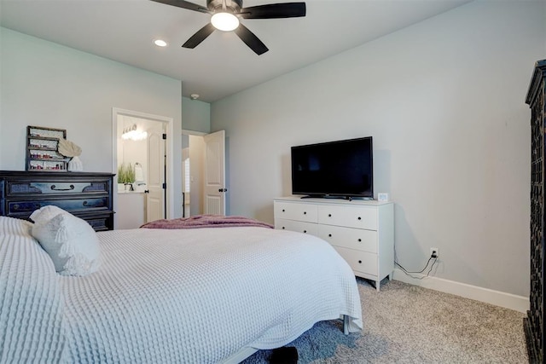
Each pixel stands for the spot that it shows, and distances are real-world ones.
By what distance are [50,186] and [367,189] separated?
328 centimetres

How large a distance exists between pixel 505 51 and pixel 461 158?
3.12 feet

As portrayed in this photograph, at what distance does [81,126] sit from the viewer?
3195 mm

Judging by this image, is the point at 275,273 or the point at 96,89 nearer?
the point at 275,273

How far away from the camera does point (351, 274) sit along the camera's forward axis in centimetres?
167

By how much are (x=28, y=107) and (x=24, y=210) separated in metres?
1.22

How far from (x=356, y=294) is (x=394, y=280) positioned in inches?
55.7

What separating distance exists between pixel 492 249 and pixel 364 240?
1053 mm

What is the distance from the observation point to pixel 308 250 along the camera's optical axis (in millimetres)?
1528

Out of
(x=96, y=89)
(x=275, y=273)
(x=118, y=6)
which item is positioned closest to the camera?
(x=275, y=273)

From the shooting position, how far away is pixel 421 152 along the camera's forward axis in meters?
2.62

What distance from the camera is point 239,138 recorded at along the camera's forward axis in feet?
15.3

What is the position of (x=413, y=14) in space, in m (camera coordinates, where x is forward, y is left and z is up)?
(2.51, -1.38, 1.65)

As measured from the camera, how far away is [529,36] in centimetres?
209

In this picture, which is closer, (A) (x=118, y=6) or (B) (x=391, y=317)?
(B) (x=391, y=317)

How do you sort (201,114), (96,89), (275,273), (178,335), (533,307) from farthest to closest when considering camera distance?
(201,114) > (96,89) > (533,307) > (275,273) > (178,335)

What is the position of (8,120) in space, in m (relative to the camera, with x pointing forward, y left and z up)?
(2.74, 2.83, 0.66)

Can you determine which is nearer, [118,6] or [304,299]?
[304,299]

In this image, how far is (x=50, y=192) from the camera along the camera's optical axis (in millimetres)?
2590

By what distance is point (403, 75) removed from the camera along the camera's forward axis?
2.74 meters

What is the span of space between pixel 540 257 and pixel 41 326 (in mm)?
2169

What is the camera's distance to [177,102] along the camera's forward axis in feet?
13.4

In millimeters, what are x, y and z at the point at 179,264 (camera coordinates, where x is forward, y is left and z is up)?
(1136, 415, -368)
